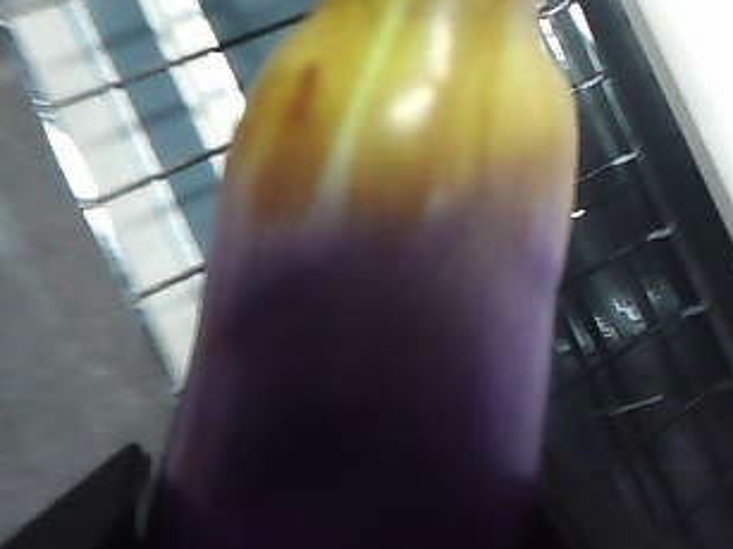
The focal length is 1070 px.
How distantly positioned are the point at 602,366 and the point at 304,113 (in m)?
0.256

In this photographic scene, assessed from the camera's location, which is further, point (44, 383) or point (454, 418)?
point (44, 383)

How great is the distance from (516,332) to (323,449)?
2.1cm

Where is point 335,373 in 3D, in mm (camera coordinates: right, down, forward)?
(-3, 9, 97)

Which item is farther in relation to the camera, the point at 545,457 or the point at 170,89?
the point at 170,89

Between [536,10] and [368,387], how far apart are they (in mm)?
40

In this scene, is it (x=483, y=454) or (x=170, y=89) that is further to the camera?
(x=170, y=89)

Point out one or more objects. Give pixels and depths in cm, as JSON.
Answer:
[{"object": "eggplant", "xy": [378, 438], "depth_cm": 9.6}]

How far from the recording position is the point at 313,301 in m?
0.097

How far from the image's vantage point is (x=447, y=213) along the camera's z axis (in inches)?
3.81

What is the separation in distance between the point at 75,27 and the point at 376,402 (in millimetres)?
226

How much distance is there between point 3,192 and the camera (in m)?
0.296

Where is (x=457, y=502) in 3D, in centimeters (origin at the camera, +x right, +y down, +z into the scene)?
(0.8, 2.0, 9.8)

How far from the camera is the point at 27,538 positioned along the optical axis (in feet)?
0.321

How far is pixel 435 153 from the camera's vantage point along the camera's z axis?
0.096m

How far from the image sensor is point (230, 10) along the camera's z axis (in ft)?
0.978

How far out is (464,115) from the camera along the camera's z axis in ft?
0.319

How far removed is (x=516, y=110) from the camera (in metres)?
0.099
